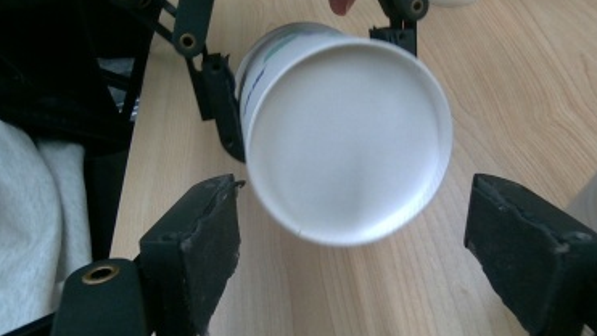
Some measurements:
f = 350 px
the depth move for the white cloth @ <37, 235> to reach the cup, relative to the camera, is closer
Along the image's vertical axis, the white cloth @ <37, 235> is displaced from the cup in this direction: down.
If the robot picked up the cup, it would carry it to the white cloth @ <37, 235> by moving it to the left in the frame.
